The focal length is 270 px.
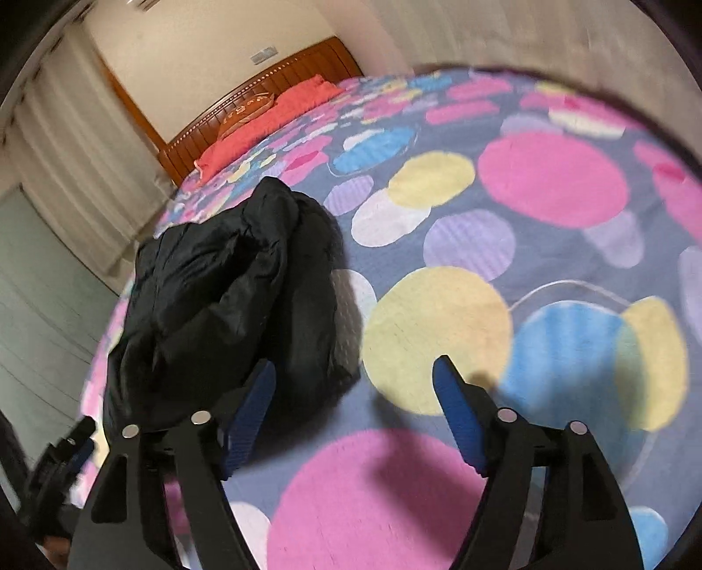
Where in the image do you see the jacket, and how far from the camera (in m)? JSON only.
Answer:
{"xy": [228, 306], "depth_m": 0.151}

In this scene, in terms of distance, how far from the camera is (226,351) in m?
0.139

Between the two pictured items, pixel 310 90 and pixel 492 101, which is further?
pixel 310 90

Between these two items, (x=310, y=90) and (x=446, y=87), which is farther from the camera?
(x=310, y=90)

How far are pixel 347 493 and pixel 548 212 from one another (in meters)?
0.253

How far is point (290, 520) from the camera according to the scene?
0.423 ft

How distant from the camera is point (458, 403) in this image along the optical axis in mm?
85

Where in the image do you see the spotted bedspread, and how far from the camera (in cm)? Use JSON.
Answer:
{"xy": [548, 183], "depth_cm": 18.8}

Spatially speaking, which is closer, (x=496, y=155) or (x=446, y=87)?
(x=496, y=155)

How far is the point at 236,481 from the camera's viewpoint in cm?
16.2

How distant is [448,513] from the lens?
0.334 feet

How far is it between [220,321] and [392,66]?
135.6cm

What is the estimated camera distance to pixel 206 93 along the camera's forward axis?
121.2 cm

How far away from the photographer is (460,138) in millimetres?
296

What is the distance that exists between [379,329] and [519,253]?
0.392 ft

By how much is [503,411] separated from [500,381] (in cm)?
7.3

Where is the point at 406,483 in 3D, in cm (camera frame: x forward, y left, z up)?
(12.3, -2.9, -10.7)

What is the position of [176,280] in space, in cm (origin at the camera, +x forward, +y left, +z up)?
(19.1, 15.0, 1.2)

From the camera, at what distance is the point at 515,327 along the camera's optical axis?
0.147 metres
